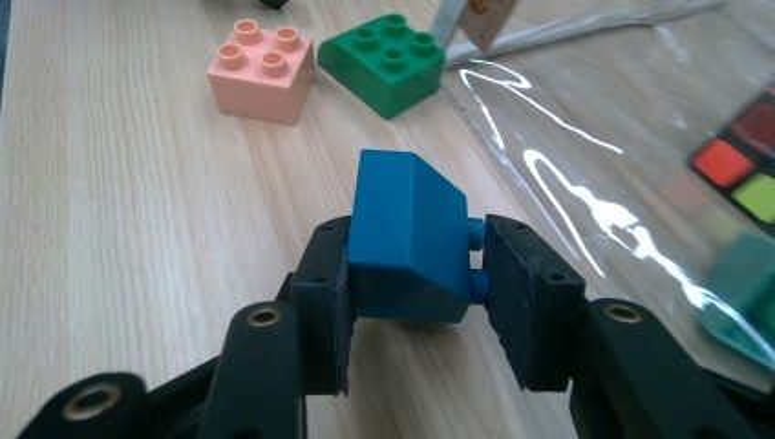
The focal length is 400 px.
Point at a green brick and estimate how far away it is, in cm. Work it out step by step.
Pixel: (382, 59)
Opposite edges: (351, 31), (428, 94)
Span in the image = √((428 − 351)² + (94 − 31)²) = 99 px
Actual span ≈ 3.9 cm
Distance from the camera = focal length × actual span / span in the image = 400 × 3.9 / 99 = 15.8 cm
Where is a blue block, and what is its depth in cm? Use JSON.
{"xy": [408, 244], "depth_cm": 7.8}
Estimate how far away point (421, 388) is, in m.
0.110
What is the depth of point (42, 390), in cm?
10.3
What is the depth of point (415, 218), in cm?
8.2
